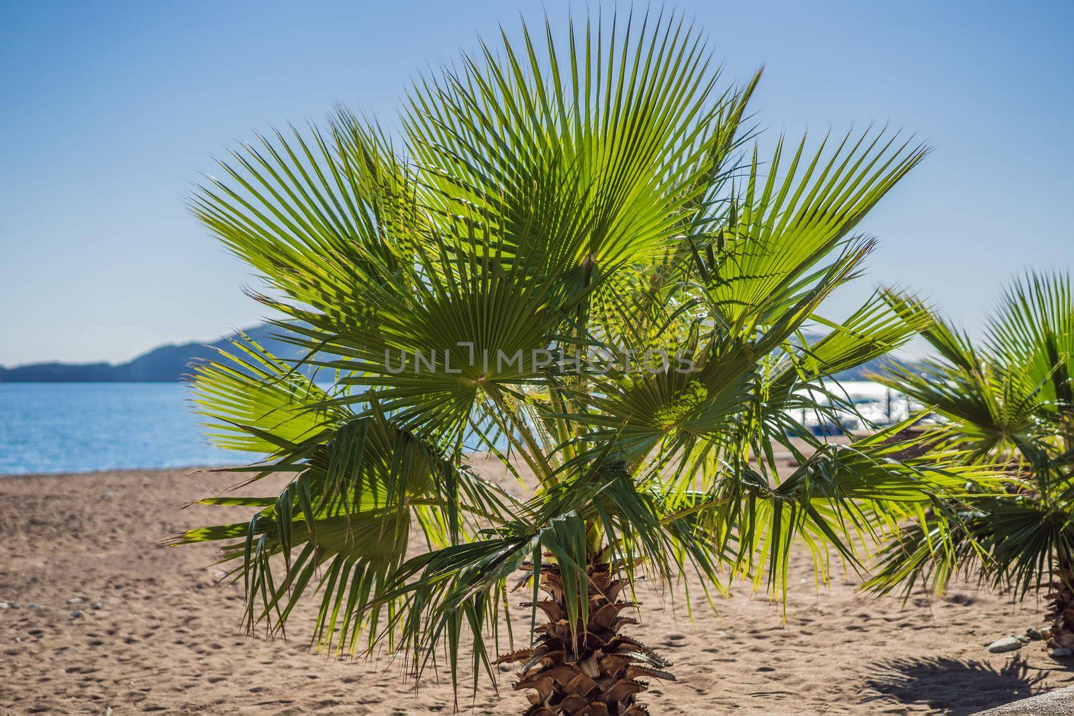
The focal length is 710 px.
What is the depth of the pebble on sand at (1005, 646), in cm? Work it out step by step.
Edges: (987, 649), (1022, 641)
Physical size ≈ 22.3 cm
Size in the image = √((1022 - 987)² + (649 - 641)²) = 36 px
Distance = focal length × physical size / size in the image = 710 × 22.3 / 36 = 439.8 cm
